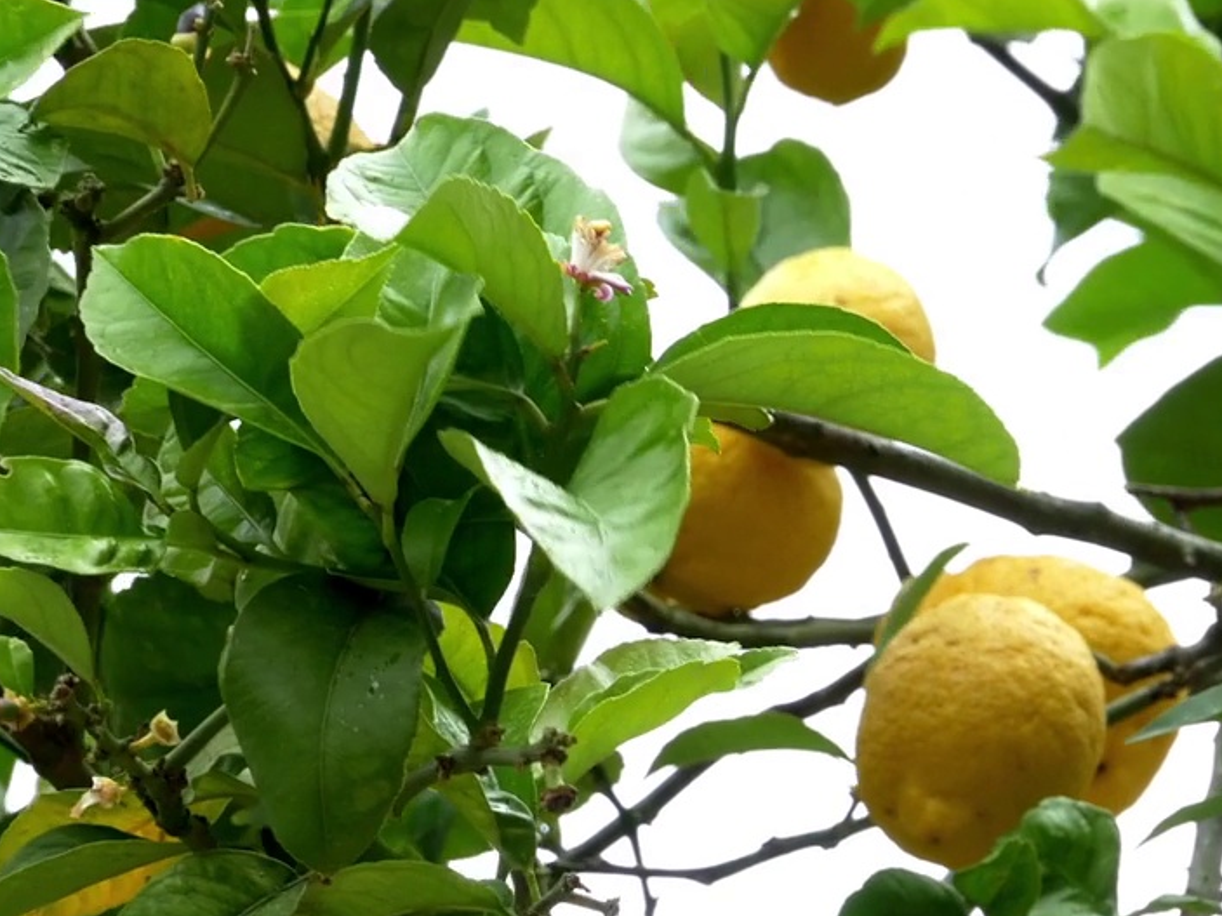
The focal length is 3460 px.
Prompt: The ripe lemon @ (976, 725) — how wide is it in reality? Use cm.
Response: Around 6.8 cm.

